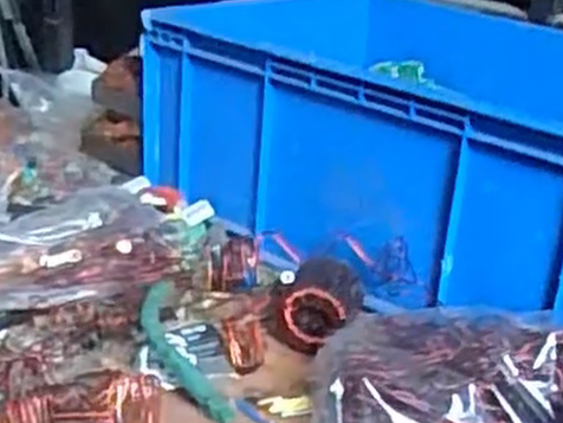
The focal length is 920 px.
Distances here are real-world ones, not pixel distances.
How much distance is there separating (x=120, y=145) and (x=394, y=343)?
1.303 feet

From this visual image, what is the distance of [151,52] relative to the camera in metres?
0.816

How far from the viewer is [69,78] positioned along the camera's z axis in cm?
109.4

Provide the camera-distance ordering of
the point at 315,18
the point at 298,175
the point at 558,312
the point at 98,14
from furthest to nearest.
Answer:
the point at 98,14 > the point at 315,18 > the point at 298,175 > the point at 558,312

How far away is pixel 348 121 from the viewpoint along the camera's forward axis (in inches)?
28.09

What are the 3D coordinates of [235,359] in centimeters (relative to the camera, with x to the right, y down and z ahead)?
(-3.3, 10.8, 66.9)

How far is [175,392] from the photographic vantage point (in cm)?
61.3

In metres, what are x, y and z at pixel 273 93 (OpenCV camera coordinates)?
(-0.006, -0.095, 0.749)

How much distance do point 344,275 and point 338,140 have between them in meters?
0.110

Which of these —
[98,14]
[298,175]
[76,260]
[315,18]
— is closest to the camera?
[76,260]

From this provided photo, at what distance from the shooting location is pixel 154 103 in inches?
33.11

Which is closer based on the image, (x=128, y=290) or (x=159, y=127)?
(x=128, y=290)

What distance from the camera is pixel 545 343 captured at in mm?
563

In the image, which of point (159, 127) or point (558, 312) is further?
point (159, 127)

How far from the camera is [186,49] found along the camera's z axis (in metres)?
0.785

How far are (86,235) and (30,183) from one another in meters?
0.246

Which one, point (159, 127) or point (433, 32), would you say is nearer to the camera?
point (159, 127)

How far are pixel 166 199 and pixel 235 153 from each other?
73 millimetres

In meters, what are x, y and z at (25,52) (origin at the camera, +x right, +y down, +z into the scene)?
(-0.339, -0.210, 1.272)

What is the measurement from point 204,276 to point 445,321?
210mm

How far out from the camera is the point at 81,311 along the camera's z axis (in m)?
0.667

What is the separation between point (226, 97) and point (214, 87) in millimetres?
14

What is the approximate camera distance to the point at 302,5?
960 mm
